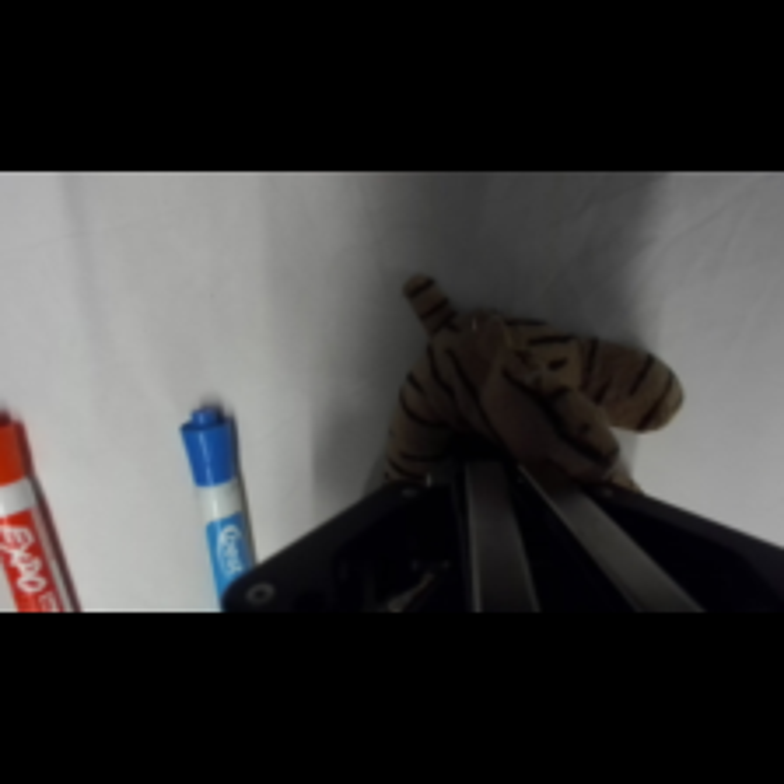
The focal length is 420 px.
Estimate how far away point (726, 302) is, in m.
0.158
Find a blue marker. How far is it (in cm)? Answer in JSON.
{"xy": [208, 435], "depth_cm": 16.4}
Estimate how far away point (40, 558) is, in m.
0.182
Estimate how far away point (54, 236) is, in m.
0.157
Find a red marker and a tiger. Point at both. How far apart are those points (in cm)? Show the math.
Red marker: at (29, 558), depth ≈ 18.0 cm
Tiger: at (537, 390), depth ≈ 12.3 cm
Offset in the image plane ≈ 20.9 cm
Depth offset = 18.0 - 12.3 = 5.7 cm
Straight-line distance = √(offset in the image plane² + depth offset²) = √(20.9² + 5.7²) = 21.7 cm
